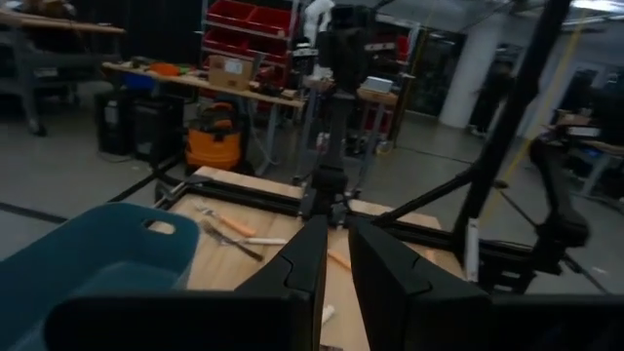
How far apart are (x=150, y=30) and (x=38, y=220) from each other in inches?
125.10

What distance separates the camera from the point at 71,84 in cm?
354.9

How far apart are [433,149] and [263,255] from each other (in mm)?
4194

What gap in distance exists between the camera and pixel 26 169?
242.0 cm

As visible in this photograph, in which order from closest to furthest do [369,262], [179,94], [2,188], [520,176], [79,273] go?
[369,262], [79,273], [2,188], [179,94], [520,176]

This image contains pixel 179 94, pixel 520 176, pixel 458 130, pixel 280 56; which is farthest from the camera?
pixel 458 130

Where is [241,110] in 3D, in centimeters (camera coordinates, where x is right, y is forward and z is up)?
(-74.7, 323.4, 70.0)

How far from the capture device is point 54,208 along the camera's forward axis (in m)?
2.042

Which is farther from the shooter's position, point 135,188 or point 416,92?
point 416,92

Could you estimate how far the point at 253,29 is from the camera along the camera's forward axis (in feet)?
12.062

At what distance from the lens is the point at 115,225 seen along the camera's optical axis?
535 millimetres

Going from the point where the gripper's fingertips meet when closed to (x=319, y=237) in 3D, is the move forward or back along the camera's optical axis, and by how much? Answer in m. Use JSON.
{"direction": "back", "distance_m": 0.024}

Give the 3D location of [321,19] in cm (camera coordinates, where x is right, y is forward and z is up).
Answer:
(5.4, 239.7, 122.0)

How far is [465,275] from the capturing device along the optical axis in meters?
0.734

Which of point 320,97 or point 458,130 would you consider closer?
point 320,97

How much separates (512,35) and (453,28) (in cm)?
87.3

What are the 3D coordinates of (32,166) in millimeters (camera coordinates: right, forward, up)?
(-2236, 2480, 101)

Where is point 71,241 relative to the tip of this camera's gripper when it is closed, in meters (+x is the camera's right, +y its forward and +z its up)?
(-0.374, 0.359, -0.075)

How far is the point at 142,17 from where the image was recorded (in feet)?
13.391

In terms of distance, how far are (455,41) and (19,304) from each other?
5804 mm

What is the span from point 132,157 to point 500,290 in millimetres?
3098

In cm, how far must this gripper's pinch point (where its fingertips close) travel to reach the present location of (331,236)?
68.5

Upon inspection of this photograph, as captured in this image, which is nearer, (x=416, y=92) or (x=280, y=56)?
(x=280, y=56)

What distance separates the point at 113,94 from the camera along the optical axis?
9.617 feet

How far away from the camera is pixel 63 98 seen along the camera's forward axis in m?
3.981

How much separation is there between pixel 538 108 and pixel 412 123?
1.770 m

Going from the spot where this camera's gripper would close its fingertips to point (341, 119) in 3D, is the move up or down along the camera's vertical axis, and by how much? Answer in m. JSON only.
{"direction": "up", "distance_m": 0.160}
